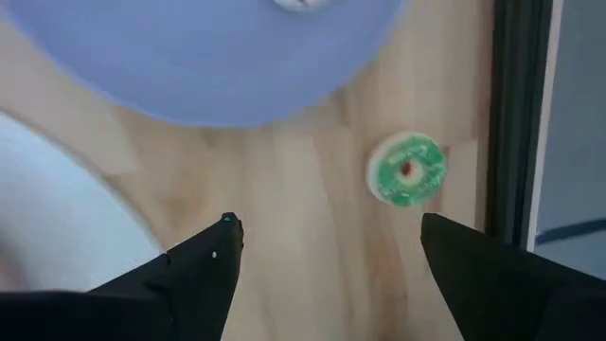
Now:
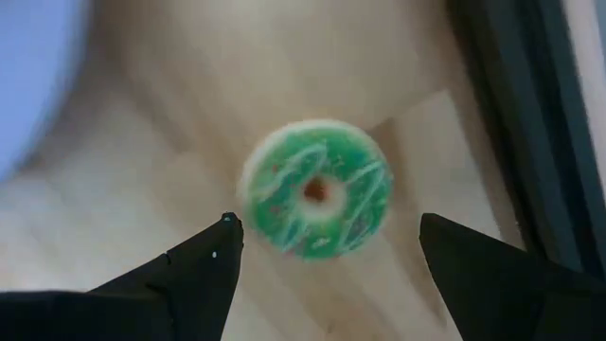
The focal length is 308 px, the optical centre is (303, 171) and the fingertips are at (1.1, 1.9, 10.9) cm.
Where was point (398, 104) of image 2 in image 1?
[454, 140]
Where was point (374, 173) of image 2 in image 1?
[441, 168]
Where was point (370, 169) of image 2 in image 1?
[440, 165]
